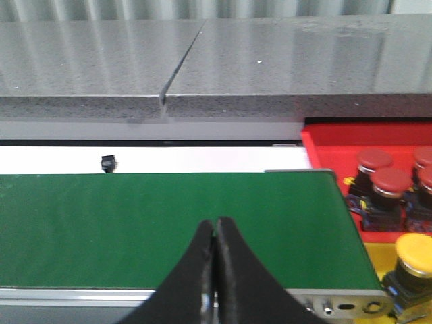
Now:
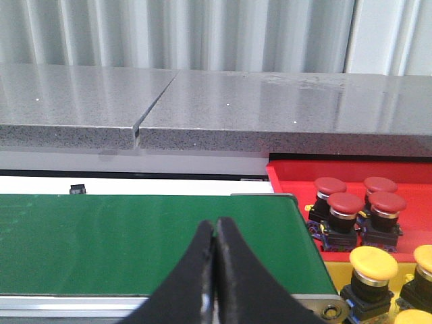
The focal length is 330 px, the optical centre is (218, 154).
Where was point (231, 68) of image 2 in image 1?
[261, 13]
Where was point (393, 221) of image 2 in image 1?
out of view
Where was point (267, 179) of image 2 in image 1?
[302, 144]
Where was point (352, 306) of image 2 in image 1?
[395, 294]
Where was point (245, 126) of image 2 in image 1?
[278, 89]
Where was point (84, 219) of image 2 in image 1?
[116, 201]
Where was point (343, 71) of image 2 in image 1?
[389, 11]
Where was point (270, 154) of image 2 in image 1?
[306, 118]
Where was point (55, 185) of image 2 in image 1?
[86, 156]
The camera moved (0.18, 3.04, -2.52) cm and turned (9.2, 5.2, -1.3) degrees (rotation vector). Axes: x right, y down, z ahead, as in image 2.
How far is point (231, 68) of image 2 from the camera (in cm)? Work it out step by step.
Same point in image 1: (261, 13)
Lens distortion: small
Corrected for the turn = (261, 13) rotated by (-9.2, -5.2, 1.3) degrees = (232, 74)
Disparity in y = 74 - 68 = 6 px, too small to triangulate
Depth by eye ≈ 107.7 cm
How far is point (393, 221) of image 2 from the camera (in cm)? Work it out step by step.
Same point in image 1: out of view, so can't triangulate
Depth by eye ≈ 36.2 cm
